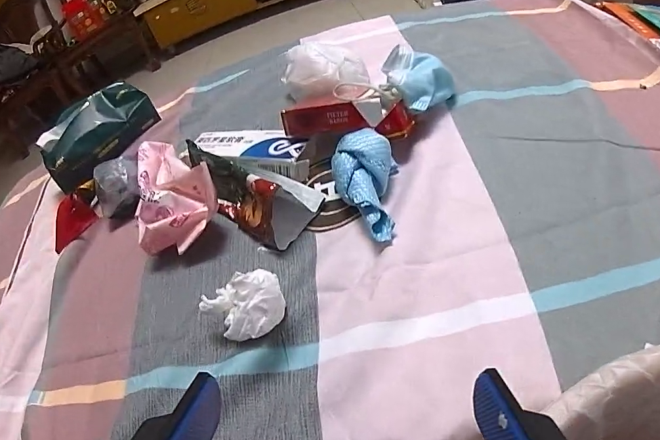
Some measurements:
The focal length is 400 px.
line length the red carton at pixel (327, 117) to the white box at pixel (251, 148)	76 mm.
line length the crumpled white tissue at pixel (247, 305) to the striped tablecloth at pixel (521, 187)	201 mm.
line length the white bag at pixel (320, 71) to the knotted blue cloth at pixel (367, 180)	137 mm.
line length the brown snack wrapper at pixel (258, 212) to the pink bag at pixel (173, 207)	73 mm.
